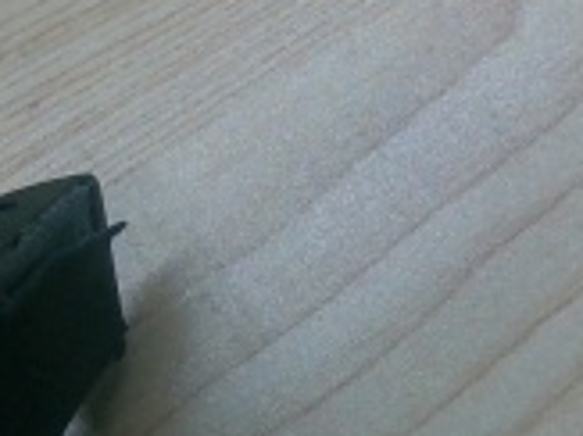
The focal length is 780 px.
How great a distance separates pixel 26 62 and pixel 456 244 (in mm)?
66

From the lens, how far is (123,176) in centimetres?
10.9

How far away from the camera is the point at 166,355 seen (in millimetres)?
99

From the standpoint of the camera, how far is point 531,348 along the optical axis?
92mm

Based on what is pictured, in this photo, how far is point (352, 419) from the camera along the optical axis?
92 millimetres

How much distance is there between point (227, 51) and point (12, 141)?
0.031 m

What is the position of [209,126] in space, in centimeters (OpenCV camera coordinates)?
(-1.1, -1.2, 10.9)

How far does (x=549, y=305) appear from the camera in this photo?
93 millimetres

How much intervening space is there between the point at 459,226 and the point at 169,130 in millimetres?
42

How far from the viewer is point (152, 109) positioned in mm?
112

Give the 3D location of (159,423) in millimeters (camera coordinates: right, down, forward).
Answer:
(-15, 24, 96)

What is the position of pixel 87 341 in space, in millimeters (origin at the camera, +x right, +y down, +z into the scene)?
(-20, 12, 82)

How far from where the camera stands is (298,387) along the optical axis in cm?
9.4

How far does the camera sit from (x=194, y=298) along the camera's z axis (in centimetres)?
10.1

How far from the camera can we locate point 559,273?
9.4 cm

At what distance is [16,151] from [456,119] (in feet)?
0.195

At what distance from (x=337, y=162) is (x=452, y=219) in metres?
0.017

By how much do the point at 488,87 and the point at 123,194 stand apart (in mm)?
51
